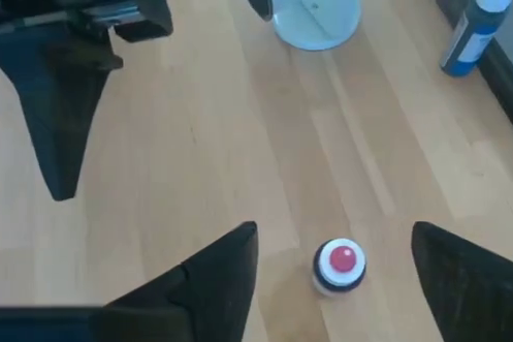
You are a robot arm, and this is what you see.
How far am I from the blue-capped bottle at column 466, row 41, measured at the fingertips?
306 mm
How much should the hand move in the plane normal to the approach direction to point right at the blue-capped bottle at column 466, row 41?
right by 152 mm, then up by 72 mm
